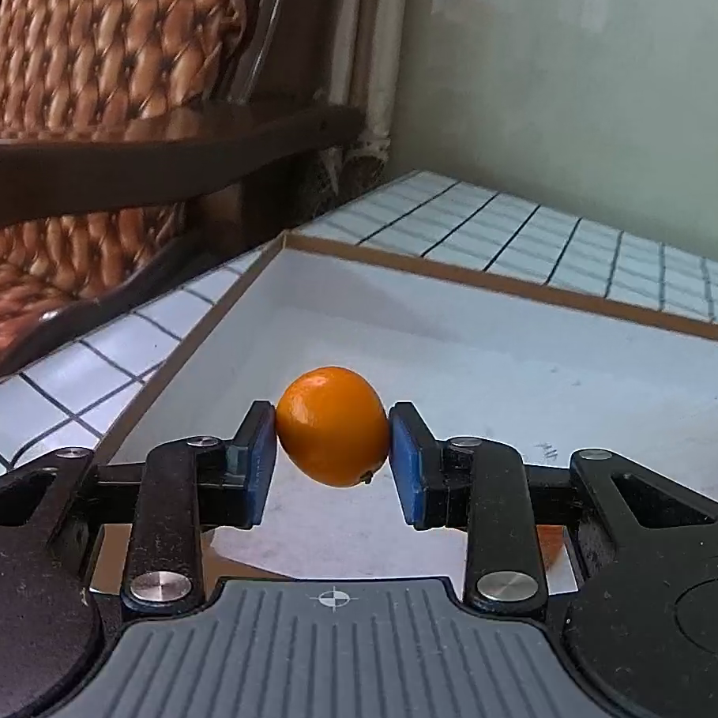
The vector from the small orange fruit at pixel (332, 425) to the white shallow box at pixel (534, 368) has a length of 8.0 inches.
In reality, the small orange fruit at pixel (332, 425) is 1.0 inches wide.
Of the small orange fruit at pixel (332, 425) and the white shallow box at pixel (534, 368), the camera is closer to the small orange fruit.
